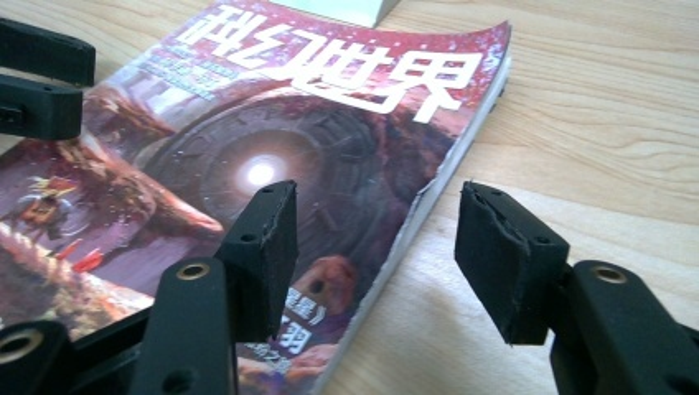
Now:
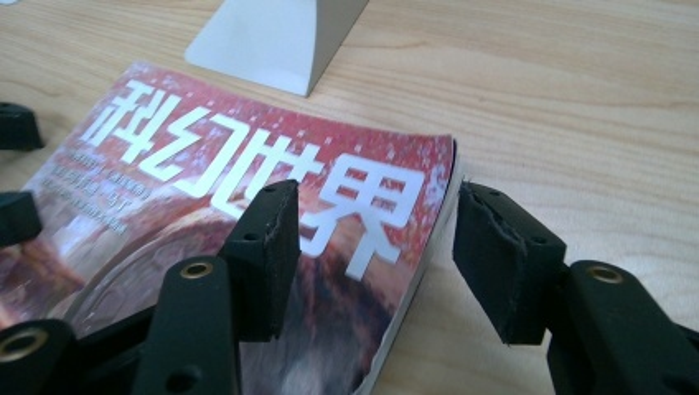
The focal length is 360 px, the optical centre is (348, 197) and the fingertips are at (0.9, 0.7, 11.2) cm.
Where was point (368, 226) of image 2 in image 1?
[433, 91]
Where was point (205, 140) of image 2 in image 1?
[287, 45]
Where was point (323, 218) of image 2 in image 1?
[393, 89]
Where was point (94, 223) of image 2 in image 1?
[186, 93]
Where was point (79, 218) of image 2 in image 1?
[172, 89]
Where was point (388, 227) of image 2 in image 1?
[450, 89]
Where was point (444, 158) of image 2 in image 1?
[500, 39]
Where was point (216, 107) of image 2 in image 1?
[297, 25]
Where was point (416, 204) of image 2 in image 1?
[474, 73]
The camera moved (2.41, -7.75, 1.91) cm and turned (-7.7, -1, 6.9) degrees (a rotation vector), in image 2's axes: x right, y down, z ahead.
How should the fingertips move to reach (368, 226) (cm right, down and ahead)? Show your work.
Match in image 1: (433, 91)
Lens distortion: small
With the camera's turn undone = (433, 91) rotated by (7.7, 1, -6.9) degrees = (427, 25)
Disparity in y = 25 - 226 = -201 px
Pixels from centre = 25 - 197 = -172 px
Depth = (focal length * move down - pixels from centre * move ahead) / disparity = (360 * (-7.75) - (-172) * 1.91) / (-201) = (-2790 - (-328.52)) / (-201) = -2461.48 / (-201) = 12.2 cm
Right of the camera = (x - centre x) * depth / focal length = (368 - 348) * 12.2 / 360 = 0.7 cm
Down from the camera = (y - centre y) * depth / focal length = (226 - 197) * 12.2 / 360 = 1.0 cm
Offset = (right, down, depth) - fingertips = (0.7, 1.0, 12.2) - (0.9, 0.7, 11.2) = (-0.2, 0.3, 1.0) cm
Would closing now pinch that exact spot? maybe
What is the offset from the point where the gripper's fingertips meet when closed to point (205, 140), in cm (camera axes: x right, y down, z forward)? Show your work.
Match in image 1: (287, 45)
Lens distortion: small
With the camera's turn undone = (287, 45) rotated by (7.7, 1, -6.9) degrees = (268, -6)
Disparity in y = -6 - 140 = -146 px
Pixels from centre = -6 - 197 = -203 px
Depth = (focal length * move down - pixels from centre * move ahead) / disparity = (360 * (-7.75) - (-203) * 1.91) / (-146) = (-2790 - (-387.73)) / (-146) = -2402.27 / (-146) = 16.5 cm
Right of the camera = (x - centre x) * depth / focal length = (205 - 348) * 16.5 / 360 = -6.6 cm
Down from the camera = (y - centre y) * depth / focal length = (140 - 197) * 16.5 / 360 = -2.6 cm
Offset = (right, down, depth) - fingertips = (-6.6, -2.6, 16.5) - (0.9, 0.7, 11.2) = (-7.5, -3.3, 5.3) cm
Would closing now pinch that exact spot? no
